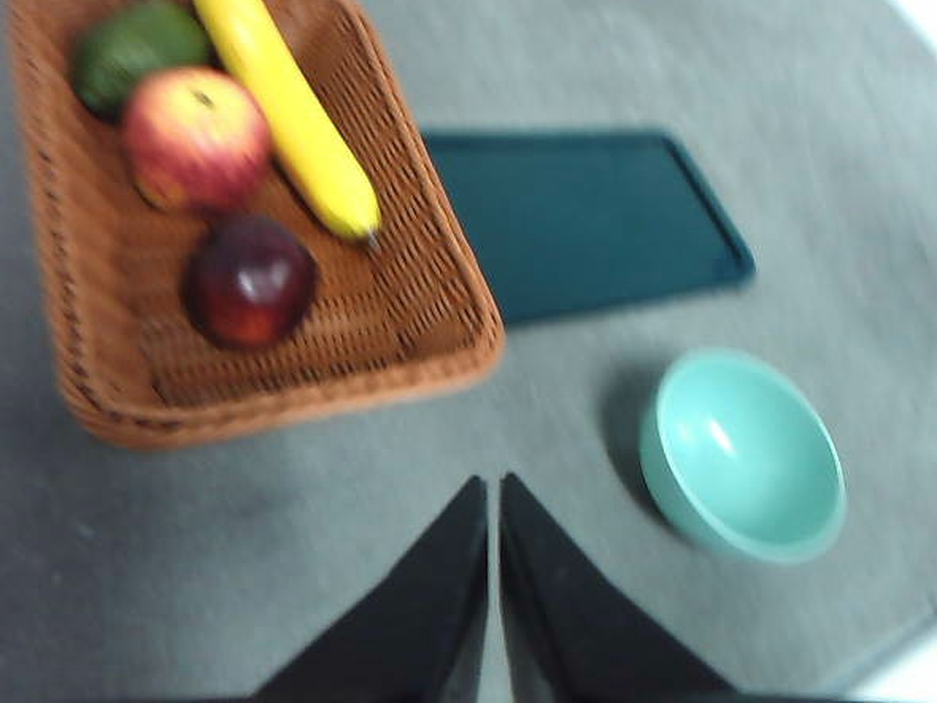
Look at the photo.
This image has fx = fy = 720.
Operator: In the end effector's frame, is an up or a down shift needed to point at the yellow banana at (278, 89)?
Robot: up
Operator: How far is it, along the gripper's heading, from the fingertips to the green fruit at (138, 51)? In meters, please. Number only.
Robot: 0.30
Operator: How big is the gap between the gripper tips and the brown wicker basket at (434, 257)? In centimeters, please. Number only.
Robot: 28
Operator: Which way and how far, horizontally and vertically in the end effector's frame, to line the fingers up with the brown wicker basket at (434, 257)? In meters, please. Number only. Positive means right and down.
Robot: -0.03, 0.03
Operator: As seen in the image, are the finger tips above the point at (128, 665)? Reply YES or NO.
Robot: YES
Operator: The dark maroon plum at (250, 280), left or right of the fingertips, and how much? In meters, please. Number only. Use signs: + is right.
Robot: -0.11
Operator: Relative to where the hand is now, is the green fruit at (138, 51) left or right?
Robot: left
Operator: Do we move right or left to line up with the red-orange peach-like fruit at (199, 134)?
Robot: left
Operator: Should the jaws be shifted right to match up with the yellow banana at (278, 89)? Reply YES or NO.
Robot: NO
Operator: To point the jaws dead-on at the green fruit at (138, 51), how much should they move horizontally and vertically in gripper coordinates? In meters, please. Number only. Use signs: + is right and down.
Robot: -0.19, -0.07
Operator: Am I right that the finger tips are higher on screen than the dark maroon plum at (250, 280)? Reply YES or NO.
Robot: NO
